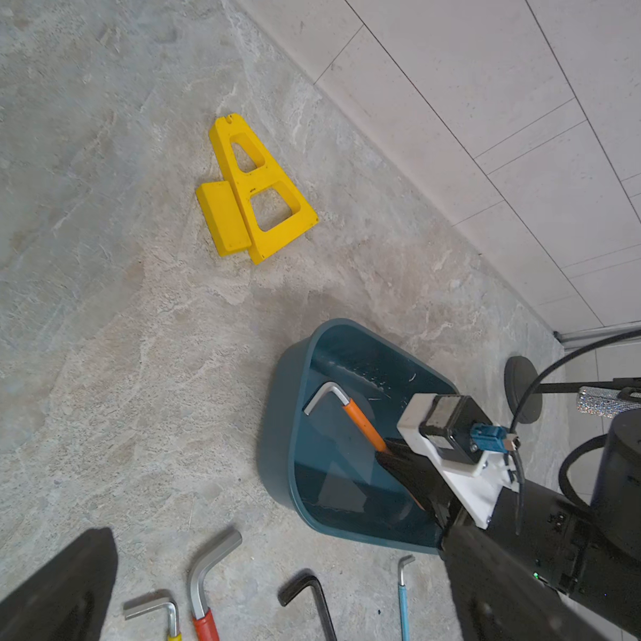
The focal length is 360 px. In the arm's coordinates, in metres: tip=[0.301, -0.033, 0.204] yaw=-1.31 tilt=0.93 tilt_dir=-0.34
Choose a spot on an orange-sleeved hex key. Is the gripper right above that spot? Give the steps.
Orange-sleeved hex key: at (362, 421)
Spot straight below the gripper: (115, 477)
Error right in the picture ≈ 0.204 m
Error up in the picture ≈ 0.036 m
Picture right, in the arm's axes = (cos(yaw), sin(yaw)) = (cos(-1.31), sin(-1.31)) = (0.258, -0.966)
Picture up, in the arm's axes = (-sin(yaw), cos(yaw)) = (0.966, 0.258)
Move = error right * picture right + error up * picture up = 0.204 * (0.258, -0.966) + 0.036 * (0.966, 0.258) = (0.087, -0.188) m
New position = tip + move = (0.301, -0.033) + (0.087, -0.188) = (0.388, -0.221) m
Length of the move = sqrt(0.087^2 + (-0.188)^2) = 0.207 m
Lined up (within 0.02 m)? 0.207 >= 0.02, so no
